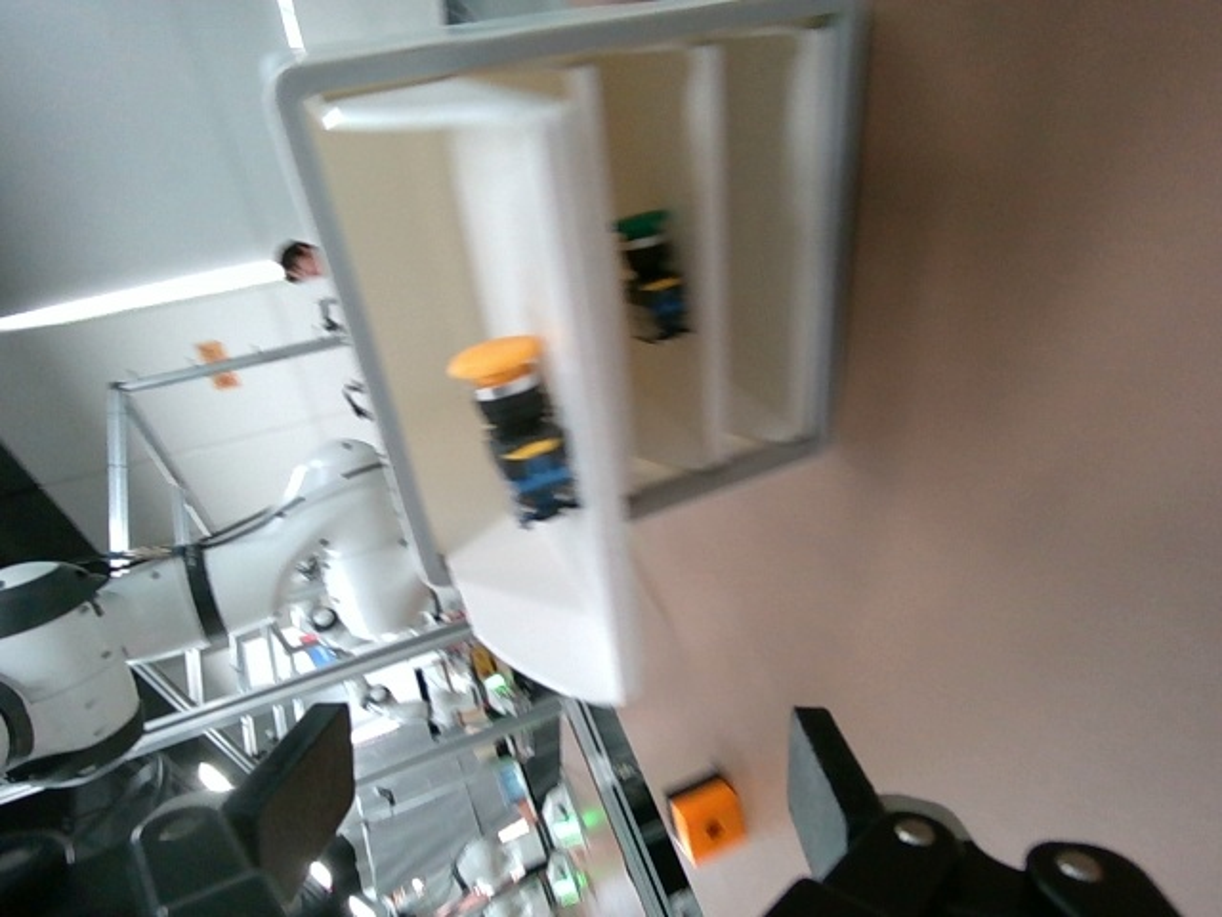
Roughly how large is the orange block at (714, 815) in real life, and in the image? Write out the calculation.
True size ~ 9.1 cm
Edges: (674, 833), (740, 804)
Size in pixels = sqrt((740 - 674)**2 + (833 - 804)**2) = 72 px
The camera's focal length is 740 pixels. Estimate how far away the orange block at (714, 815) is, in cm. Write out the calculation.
Distance = focal length * true size / size in pixels = 740 * 9.1 / 72 = 93.5 cm
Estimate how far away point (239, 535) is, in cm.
77.4
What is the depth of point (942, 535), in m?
0.433
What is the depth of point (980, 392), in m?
0.377
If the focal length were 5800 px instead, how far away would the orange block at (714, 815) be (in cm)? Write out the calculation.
Distance = focal length * true size / size in pixels = 5800 * 9.1 / 72 = 733.1 cm
